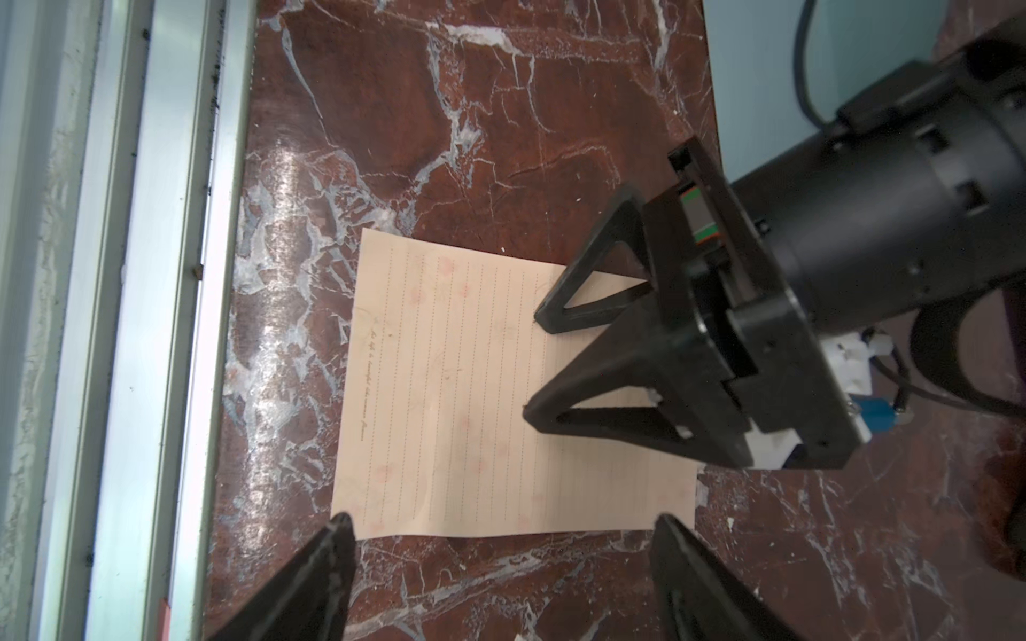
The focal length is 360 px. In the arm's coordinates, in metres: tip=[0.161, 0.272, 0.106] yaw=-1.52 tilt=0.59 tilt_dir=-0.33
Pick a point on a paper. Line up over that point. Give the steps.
Paper: at (447, 468)
Where the gripper would land: (457, 439)
Offset right in the picture ≈ -0.006 m
Offset up in the picture ≈ -0.014 m
Picture right, in the arm's axes = (cos(yaw), sin(yaw)) = (cos(-1.52), sin(-1.52)) = (0.051, -0.999)
Picture up, in the arm's axes = (-sin(yaw), cos(yaw)) = (0.999, 0.051)
Move = offset right × picture right + offset up × picture up = -0.006 × (0.051, -0.999) + (-0.014) × (0.999, 0.051) = (-0.014, 0.005) m
Goal = tip + move = (0.161, 0.272) + (-0.014, 0.005) = (0.147, 0.277) m
Length of the move = √((-0.014)² + 0.005²) = 0.015 m
Lined up before moving (within 0.02 m)? 0.015 < 0.02, so yes
